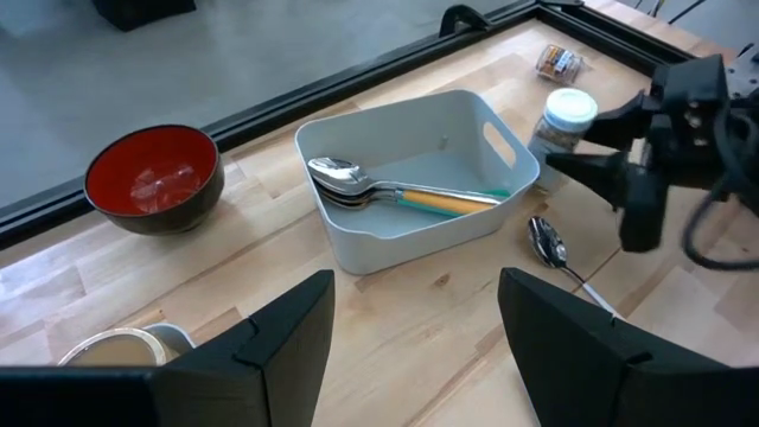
### Which side of the round white lid would you tap to send it toward the middle of the picture, right or left?
Right

### Someone who gets it right says the round white lid is on which side of the gripper in the camera view, right or left?
Right

